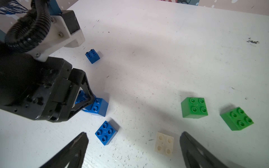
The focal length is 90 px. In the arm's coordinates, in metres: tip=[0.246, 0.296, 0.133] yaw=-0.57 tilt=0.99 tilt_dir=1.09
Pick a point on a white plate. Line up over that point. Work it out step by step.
White plate: at (64, 33)
Going straight down, the gripper lands at: (142, 139)
Error right in the picture ≈ -0.102 m
Error up in the picture ≈ 0.126 m
Picture right, in the arm's axes = (cos(yaw), sin(yaw)) = (cos(-0.57), sin(-0.57)) = (0.842, -0.540)
Picture up, in the arm's axes = (-sin(yaw), cos(yaw)) = (0.540, 0.842)
Move = error right · picture right + error up · picture up = -0.102 · (0.842, -0.540) + 0.126 · (0.540, 0.842) = (-0.018, 0.161) m
Target = tip + move = (0.246, 0.296) + (-0.018, 0.161) = (0.228, 0.457) m
Distance to move = √((-0.018)² + 0.161²) = 0.162 m
Lined up before moving (within 0.02 m)? 0.162 ≥ 0.02, so no
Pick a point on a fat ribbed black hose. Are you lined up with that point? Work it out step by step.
Fat ribbed black hose: at (22, 38)
Going straight down, the gripper lands at: (142, 139)
Error right in the picture ≈ -0.088 m
Error up in the picture ≈ 0.067 m
Picture right, in the arm's axes = (cos(yaw), sin(yaw)) = (cos(-0.57), sin(-0.57)) = (0.842, -0.540)
Picture up, in the arm's axes = (-sin(yaw), cos(yaw)) = (0.540, 0.842)
Move = error right · picture right + error up · picture up = -0.088 · (0.842, -0.540) + 0.067 · (0.540, 0.842) = (-0.038, 0.104) m
Target = tip + move = (0.246, 0.296) + (-0.038, 0.104) = (0.208, 0.400) m
Distance to move = √((-0.038)² + 0.104²) = 0.111 m
Lined up (within 0.02 m)? 0.111 ≥ 0.02, so no
